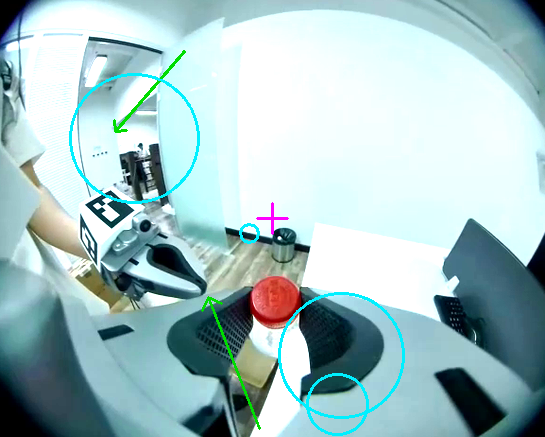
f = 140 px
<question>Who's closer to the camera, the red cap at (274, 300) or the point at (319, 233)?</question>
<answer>The red cap at (274, 300), I think.</answer>
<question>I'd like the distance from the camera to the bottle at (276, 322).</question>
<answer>Somewhere near 89 mm.</answer>
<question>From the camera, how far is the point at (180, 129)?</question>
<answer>Roughly 1128 mm.</answer>
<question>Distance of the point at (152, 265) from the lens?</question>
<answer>It's about 145 mm away.</answer>
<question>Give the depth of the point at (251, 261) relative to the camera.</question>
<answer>Somewhere near 1466 mm.</answer>
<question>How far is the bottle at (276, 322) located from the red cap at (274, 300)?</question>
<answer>Around 16 mm.</answer>
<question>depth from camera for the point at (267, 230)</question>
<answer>Maybe 1638 mm.</answer>
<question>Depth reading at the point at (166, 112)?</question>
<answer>Its depth is about 1100 mm.</answer>
